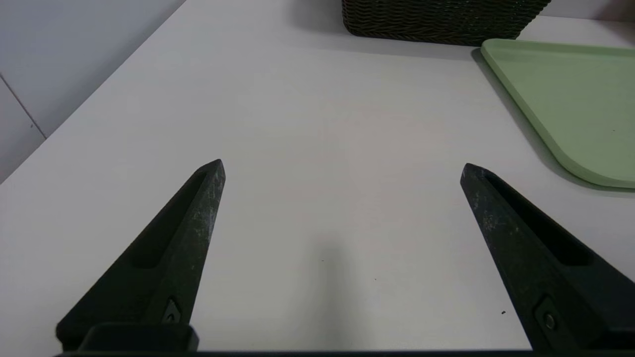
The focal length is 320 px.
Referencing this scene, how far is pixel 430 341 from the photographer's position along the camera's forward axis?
166 mm

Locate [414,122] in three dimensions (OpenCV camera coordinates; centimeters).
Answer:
(9.2, -5.6, 30.4)

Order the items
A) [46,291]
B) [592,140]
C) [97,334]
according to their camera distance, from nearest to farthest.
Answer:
[97,334] → [46,291] → [592,140]

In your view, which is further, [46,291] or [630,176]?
[630,176]

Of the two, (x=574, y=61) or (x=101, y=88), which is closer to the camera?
(x=101, y=88)

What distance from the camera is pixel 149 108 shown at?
29.6cm

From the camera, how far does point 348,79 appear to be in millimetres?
353

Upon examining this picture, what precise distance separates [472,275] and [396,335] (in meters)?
0.06

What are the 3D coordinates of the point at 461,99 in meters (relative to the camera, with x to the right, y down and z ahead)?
(0.153, -0.086, 0.337)

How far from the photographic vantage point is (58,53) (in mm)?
281

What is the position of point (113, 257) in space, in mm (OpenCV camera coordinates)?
(-122, 46, 190)

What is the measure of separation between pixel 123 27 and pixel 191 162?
23.9 centimetres

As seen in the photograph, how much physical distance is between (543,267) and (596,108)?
368 millimetres

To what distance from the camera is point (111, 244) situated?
0.20 meters

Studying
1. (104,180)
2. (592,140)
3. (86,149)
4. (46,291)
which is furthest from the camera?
(592,140)

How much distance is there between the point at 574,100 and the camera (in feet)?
1.14

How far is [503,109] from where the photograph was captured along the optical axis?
329mm

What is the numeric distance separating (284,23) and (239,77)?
0.16m

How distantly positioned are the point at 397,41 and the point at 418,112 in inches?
6.65

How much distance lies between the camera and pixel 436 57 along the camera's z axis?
0.41 m

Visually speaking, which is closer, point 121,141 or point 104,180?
point 104,180

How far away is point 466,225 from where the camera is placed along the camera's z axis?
0.22 meters
